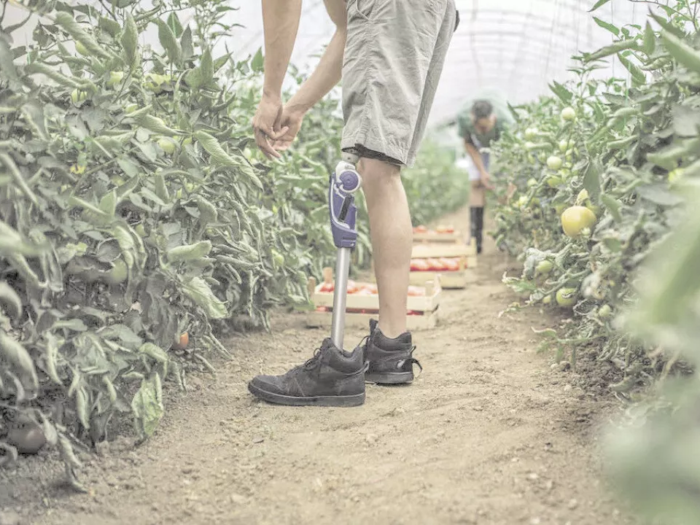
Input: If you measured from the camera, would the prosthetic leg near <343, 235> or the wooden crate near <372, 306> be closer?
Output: prosthetic leg
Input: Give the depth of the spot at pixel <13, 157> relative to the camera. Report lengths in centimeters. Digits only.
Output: 209.8
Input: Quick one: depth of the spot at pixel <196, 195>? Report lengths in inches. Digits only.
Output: 99.3
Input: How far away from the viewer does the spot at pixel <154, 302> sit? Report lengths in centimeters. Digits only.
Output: 236.8
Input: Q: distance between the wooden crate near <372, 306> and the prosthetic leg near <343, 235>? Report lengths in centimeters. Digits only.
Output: 99.2
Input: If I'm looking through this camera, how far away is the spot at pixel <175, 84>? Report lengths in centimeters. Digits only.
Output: 265.1
